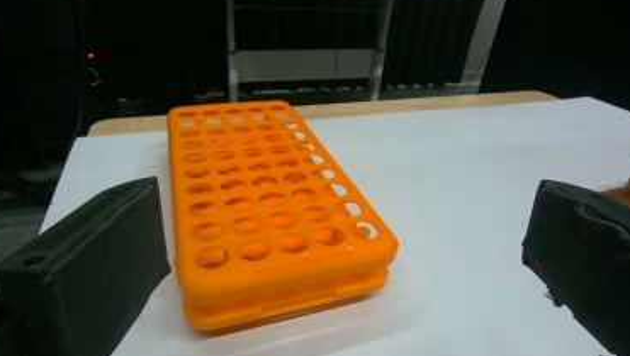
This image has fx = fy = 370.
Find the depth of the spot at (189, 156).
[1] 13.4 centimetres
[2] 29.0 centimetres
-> [2]
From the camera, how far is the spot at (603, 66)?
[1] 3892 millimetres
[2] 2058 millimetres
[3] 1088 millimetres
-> [3]
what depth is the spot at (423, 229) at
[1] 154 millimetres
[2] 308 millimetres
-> [2]
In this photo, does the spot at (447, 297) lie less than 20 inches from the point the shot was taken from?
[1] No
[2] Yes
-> [2]
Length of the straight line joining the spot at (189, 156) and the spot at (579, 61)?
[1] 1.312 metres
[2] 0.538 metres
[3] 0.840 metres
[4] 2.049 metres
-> [1]
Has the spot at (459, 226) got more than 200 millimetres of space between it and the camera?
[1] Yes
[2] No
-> [1]
